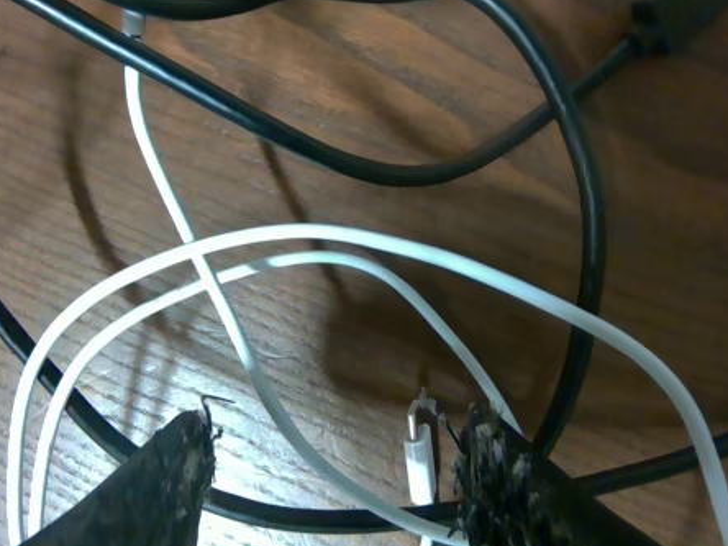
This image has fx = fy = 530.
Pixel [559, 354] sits 0.138 m from the camera.
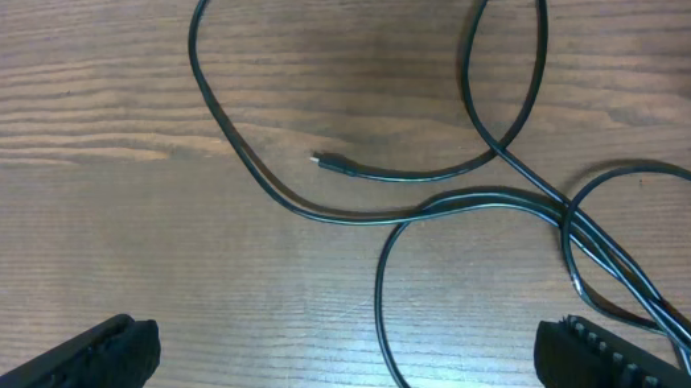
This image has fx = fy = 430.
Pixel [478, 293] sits 0.273 m from the camera.
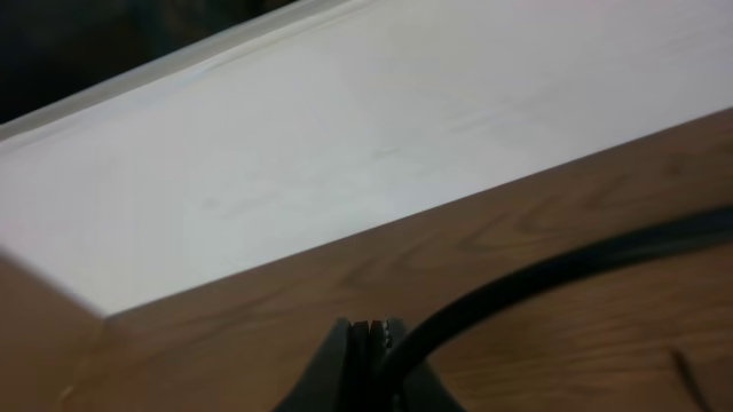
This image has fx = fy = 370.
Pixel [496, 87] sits 0.531 m from the camera.
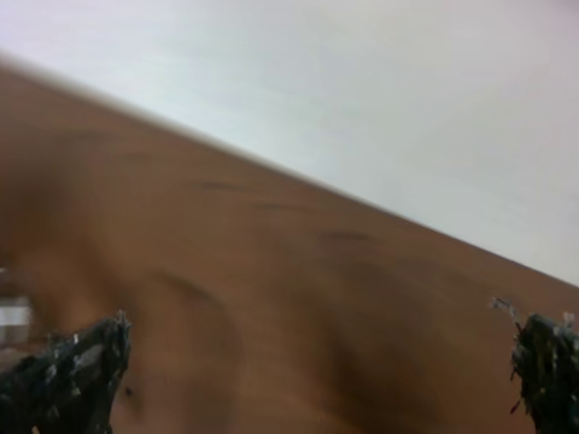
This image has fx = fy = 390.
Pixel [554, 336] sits 0.083 m from the camera.
